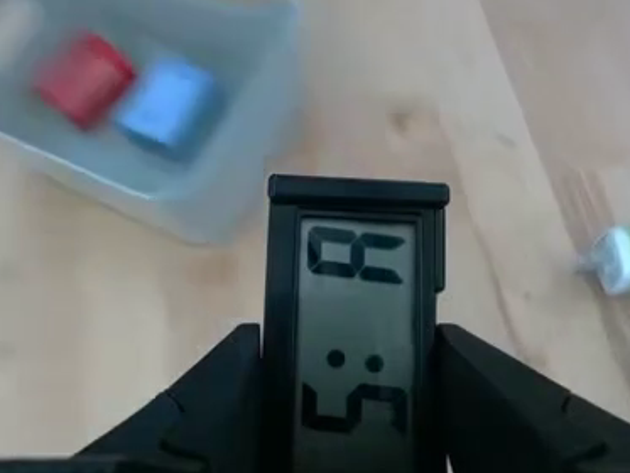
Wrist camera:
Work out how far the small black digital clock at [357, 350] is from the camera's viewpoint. 0.098 m, roughly.
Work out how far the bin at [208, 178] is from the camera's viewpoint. 0.266 m, roughly.
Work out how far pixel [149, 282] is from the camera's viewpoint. 0.313 m, roughly.
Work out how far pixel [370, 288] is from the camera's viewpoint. 0.102 m, roughly.
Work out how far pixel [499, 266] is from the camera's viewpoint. 0.290 m, roughly.
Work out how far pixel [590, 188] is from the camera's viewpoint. 0.299 m, roughly.
